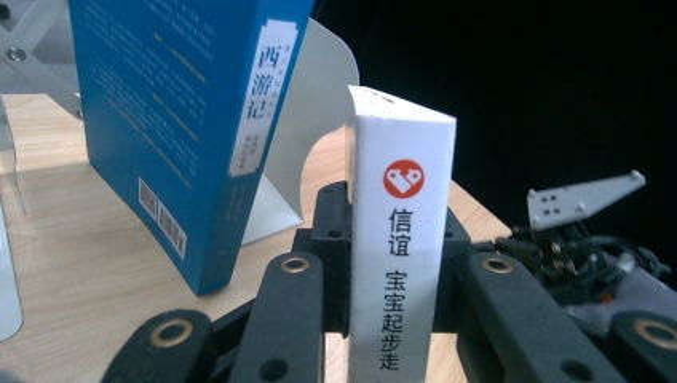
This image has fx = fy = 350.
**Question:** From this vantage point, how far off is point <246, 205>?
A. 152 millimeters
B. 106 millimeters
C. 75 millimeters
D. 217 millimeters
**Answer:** D.

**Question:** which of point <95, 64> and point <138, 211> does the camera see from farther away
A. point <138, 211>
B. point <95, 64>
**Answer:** A.

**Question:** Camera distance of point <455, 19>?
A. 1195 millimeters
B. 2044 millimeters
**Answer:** A.

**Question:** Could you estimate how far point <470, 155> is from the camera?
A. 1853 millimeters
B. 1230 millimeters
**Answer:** B.

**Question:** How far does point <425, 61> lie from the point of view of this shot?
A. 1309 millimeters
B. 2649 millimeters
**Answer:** A.

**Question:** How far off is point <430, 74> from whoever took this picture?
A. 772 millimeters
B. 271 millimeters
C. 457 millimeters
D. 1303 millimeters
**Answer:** D.

